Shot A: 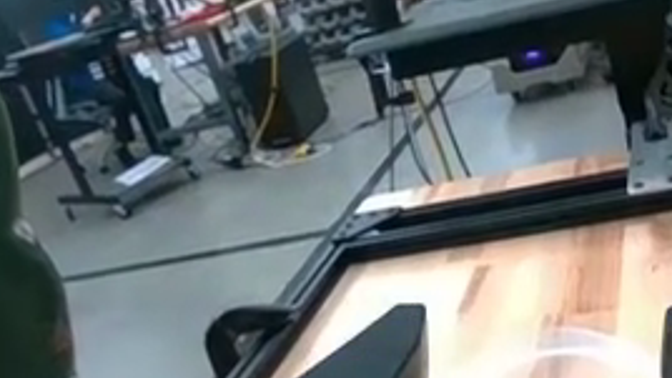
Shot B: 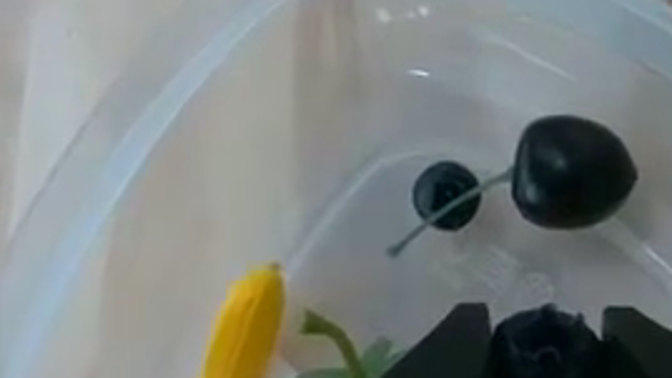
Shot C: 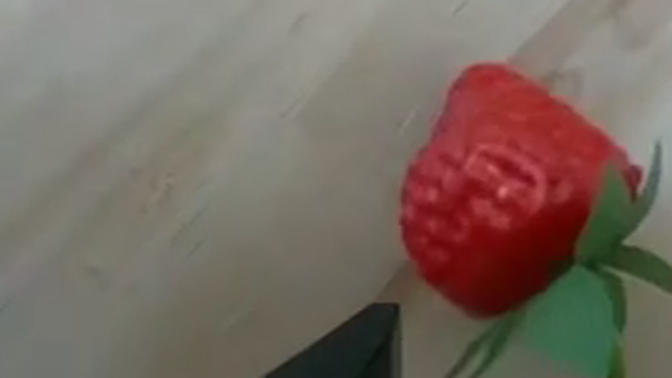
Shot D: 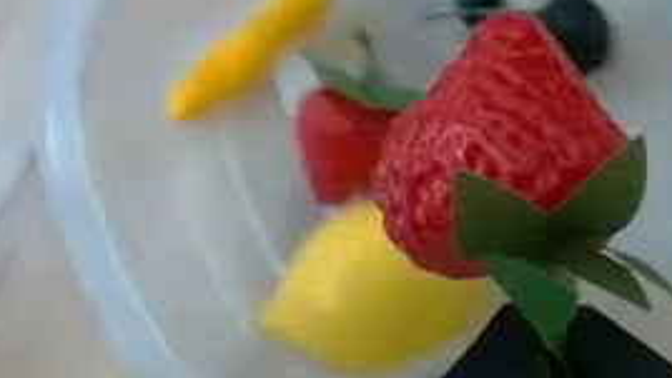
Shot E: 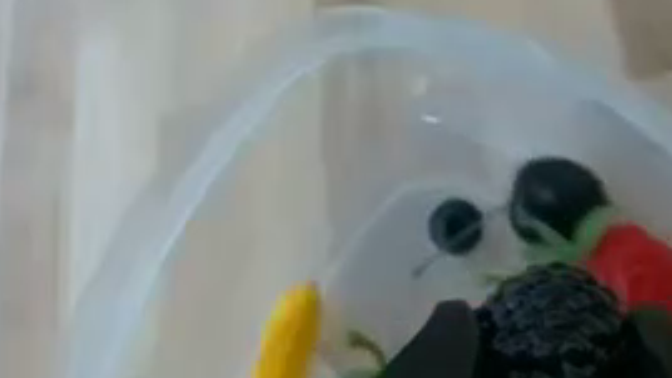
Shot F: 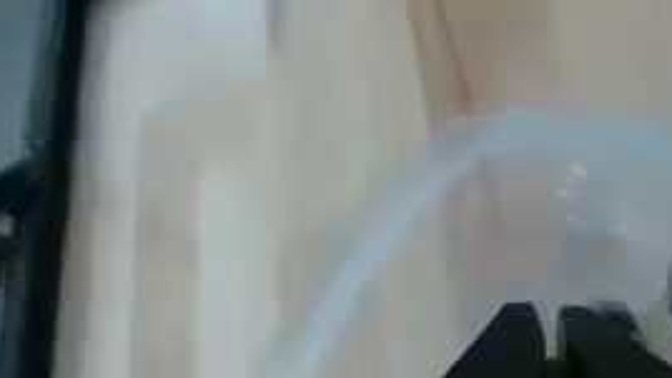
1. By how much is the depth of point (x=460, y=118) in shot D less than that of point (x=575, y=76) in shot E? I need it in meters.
0.128
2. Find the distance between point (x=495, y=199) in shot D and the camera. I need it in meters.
0.095
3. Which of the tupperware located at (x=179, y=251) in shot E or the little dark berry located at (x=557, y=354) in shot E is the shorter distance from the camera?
little dark berry
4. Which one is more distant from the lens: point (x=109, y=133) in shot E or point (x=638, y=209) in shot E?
point (x=109, y=133) in shot E
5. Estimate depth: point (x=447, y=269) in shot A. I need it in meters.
0.727
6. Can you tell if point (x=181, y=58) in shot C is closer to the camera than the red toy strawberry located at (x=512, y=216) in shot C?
no
